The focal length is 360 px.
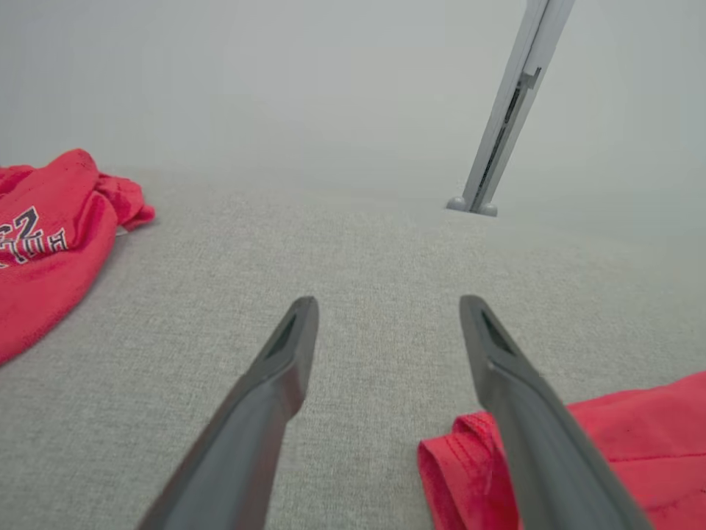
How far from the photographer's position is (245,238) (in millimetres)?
314

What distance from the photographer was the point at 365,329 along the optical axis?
0.242 metres

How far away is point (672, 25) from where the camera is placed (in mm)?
538

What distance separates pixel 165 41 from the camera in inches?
25.43

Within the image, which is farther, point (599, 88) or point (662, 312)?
point (599, 88)

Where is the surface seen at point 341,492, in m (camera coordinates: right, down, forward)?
(-0.005, 0.105, 0.163)

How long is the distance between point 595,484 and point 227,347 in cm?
20.5

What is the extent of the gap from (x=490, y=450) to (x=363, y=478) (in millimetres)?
62

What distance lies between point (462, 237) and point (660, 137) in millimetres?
616

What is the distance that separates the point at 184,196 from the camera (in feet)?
1.214

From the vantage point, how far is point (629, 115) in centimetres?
63.0

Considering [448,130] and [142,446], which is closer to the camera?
[142,446]

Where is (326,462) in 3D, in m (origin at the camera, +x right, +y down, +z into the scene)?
(-0.013, 0.096, 0.173)

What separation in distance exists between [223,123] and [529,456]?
777mm

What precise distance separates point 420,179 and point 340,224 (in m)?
0.454

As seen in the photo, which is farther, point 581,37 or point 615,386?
point 581,37

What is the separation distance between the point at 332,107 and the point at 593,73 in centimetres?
47.7

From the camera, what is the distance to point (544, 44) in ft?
1.920

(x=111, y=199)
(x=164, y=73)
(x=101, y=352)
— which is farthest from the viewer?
(x=164, y=73)

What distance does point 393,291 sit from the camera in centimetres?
27.6

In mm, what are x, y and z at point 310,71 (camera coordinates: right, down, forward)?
(-72, -340, 653)

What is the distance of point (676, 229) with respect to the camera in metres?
0.764

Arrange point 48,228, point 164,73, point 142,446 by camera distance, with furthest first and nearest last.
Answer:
point 164,73
point 48,228
point 142,446
